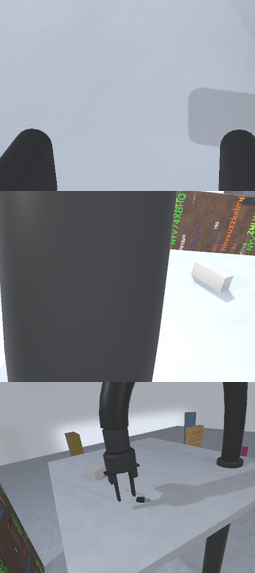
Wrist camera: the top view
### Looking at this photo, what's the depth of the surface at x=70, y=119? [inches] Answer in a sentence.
The camera is separated from the surface at x=70, y=119 by 5.2 inches.

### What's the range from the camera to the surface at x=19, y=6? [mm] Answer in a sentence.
Relative to the camera, the surface at x=19, y=6 sits at a depth of 121 millimeters.

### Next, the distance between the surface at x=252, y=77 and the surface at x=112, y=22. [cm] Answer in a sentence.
Going straight from the surface at x=252, y=77 to the surface at x=112, y=22 covers 4.3 centimeters.

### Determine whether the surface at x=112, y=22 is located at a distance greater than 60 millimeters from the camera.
Yes.

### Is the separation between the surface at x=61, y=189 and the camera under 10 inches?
Yes.

